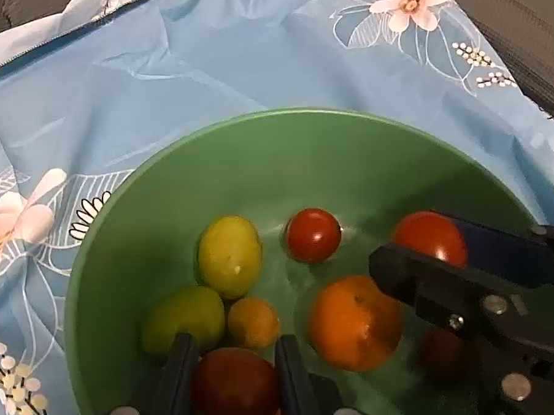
I need the cloth located at (59, 90) at the green bowl located at (369, 170). Do I move it left or right in the picture?
A: left
B: right
B
In the picture, would the cloth located at (59, 90) be moved right or left to get to the tomato located at (311, 231)?
A: right
B: left
A
For grasp planning: is the width of the tomato located at (311, 231) less than 4.4 centimetres?
A: Yes
B: No
A
Does moving the cloth located at (59, 90) to where the green bowl located at (369, 170) is mean moving it farther from the camera or closer to the camera?
A: closer
B: farther
A
Which vertical direction in the frame gets the cloth located at (59, 90) over to the tomato located at (311, 231)?
A: down
B: up
A
does moving the tomato located at (311, 231) to the cloth located at (59, 90) mean bringing it closer to the camera or farther from the camera?
A: closer
B: farther
B
